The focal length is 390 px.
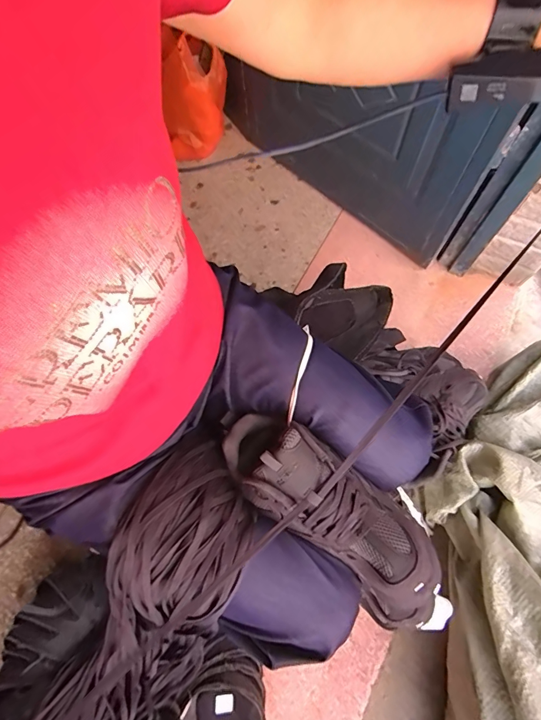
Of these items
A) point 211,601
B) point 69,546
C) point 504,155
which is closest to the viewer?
point 211,601

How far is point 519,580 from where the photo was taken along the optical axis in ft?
1.833

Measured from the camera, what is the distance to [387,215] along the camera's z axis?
3.095ft

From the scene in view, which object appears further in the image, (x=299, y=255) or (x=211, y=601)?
(x=299, y=255)

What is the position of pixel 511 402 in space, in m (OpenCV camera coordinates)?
(0.459, 0.081, 0.746)

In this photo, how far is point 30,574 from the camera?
0.807 metres

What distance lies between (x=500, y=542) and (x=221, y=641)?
0.468m

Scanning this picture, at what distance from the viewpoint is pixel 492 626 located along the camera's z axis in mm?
540

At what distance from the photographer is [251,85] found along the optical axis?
99.2 cm

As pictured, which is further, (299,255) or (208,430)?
(299,255)

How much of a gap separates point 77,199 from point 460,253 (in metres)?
0.949

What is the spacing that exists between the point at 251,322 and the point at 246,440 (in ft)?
0.463

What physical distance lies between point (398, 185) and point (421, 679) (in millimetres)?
989

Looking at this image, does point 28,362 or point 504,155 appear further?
point 504,155

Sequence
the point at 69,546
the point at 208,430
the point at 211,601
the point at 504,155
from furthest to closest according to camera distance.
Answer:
the point at 69,546 → the point at 504,155 → the point at 208,430 → the point at 211,601

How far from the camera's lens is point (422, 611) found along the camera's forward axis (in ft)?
1.368

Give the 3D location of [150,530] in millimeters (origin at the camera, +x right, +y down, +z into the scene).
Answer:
(-114, 163, 373)

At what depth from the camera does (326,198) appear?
1.081 metres

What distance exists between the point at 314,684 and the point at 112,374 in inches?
30.38

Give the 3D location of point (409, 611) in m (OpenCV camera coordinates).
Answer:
(0.147, 0.267, 0.414)

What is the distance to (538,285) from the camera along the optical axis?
1.027m

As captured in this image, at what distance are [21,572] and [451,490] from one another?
861 millimetres

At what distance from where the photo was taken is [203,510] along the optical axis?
1.245 ft
